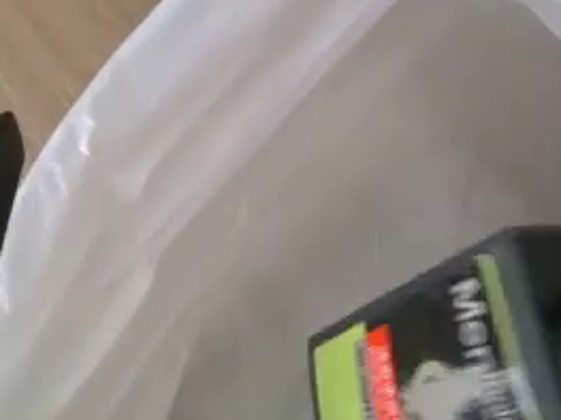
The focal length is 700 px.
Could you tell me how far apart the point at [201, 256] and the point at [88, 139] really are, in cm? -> Roughly 9.7cm.
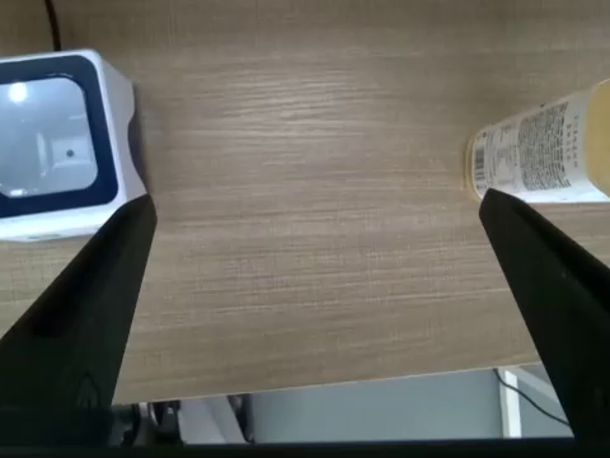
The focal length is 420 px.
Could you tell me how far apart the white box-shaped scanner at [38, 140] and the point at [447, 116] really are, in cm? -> Roughly 30.0cm.
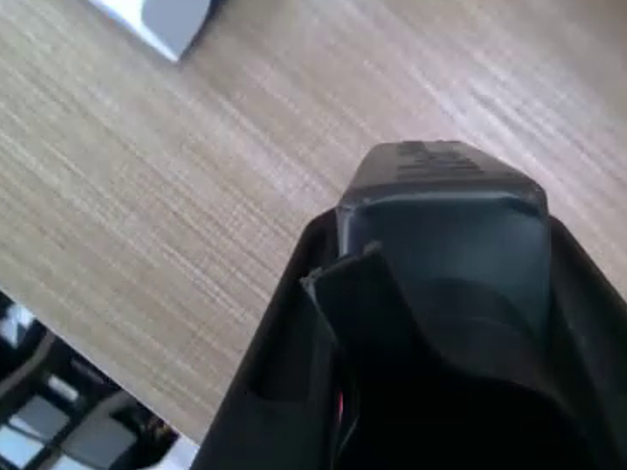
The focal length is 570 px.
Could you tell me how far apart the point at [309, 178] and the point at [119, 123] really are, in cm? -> Roughly 9.0cm.
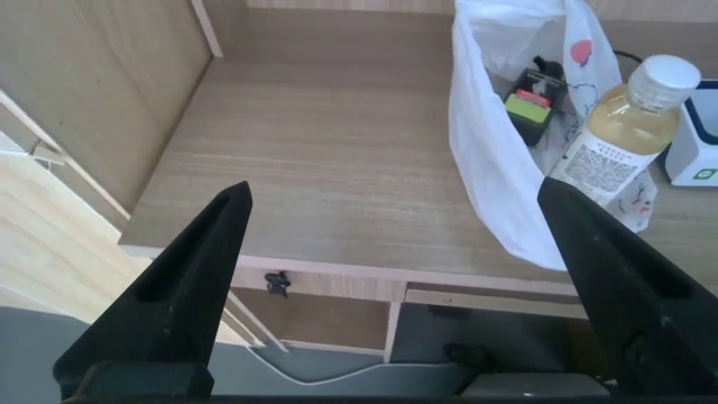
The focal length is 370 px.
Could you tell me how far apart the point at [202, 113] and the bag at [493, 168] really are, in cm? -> Roughly 39.1cm.
